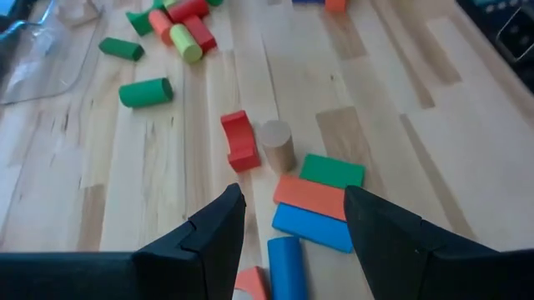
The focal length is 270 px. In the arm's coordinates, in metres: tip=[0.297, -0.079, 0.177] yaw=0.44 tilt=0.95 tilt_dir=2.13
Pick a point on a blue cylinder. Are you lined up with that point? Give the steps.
Blue cylinder: at (284, 266)
Going straight down, the gripper lands at: (311, 274)
Error right in the picture ~ -0.022 m
Error up in the picture ~ 0.001 m
Picture right, in the arm's axes = (cos(yaw), sin(yaw)) = (cos(0.44), sin(0.44)) = (0.905, 0.426)
Picture up, in the arm's axes = (-sin(yaw), cos(yaw)) = (-0.426, 0.905)
Move = error right * picture right + error up * picture up = -0.022 * (0.905, 0.426) + 0.001 * (-0.426, 0.905) = (-0.020, -0.008) m
Target = tip + move = (0.297, -0.079) + (-0.020, -0.008) = (0.277, -0.087) m
Length of the move = sqrt((-0.020)**2 + (-0.008)**2) = 0.022 m
Lined up (within 0.02 m)? 0.022 >= 0.02, so no
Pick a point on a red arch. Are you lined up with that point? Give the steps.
Red arch: at (239, 141)
Going straight down, the gripper lands at: (311, 274)
Error right in the picture ~ -0.069 m
Error up in the picture ~ 0.140 m
Picture right, in the arm's axes = (cos(yaw), sin(yaw)) = (cos(0.44), sin(0.44)) = (0.905, 0.426)
Picture up, in the arm's axes = (-sin(yaw), cos(yaw)) = (-0.426, 0.905)
Move = error right * picture right + error up * picture up = -0.069 * (0.905, 0.426) + 0.140 * (-0.426, 0.905) = (-0.122, 0.097) m
Target = tip + move = (0.297, -0.079) + (-0.122, 0.097) = (0.175, 0.018) m
Length of the move = sqrt((-0.122)**2 + 0.097**2) = 0.156 m
Lined up (within 0.02 m)? 0.156 >= 0.02, so no
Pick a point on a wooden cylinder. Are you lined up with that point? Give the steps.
Wooden cylinder: at (277, 145)
Going straight down, the gripper lands at: (311, 274)
Error right in the picture ~ -0.020 m
Error up in the picture ~ 0.097 m
Picture right, in the arm's axes = (cos(yaw), sin(yaw)) = (cos(0.44), sin(0.44)) = (0.905, 0.426)
Picture up, in the arm's axes = (-sin(yaw), cos(yaw)) = (-0.426, 0.905)
Move = error right * picture right + error up * picture up = -0.020 * (0.905, 0.426) + 0.097 * (-0.426, 0.905) = (-0.059, 0.079) m
Target = tip + move = (0.297, -0.079) + (-0.059, 0.079) = (0.238, 0.000) m
Length of the move = sqrt((-0.059)**2 + 0.079**2) = 0.099 m
Lined up (within 0.02 m)? 0.099 >= 0.02, so no
